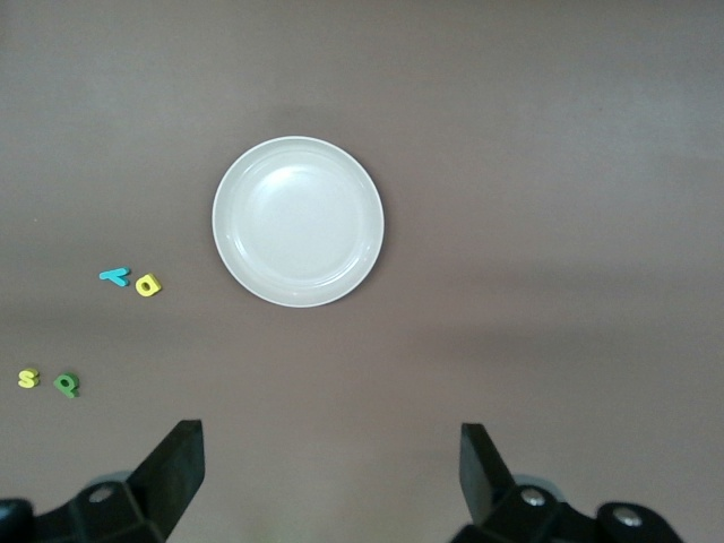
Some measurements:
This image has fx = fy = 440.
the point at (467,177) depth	0.52m
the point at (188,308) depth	0.56m
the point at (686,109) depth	0.50m
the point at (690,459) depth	0.60m
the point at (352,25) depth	0.48m
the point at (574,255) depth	0.54m
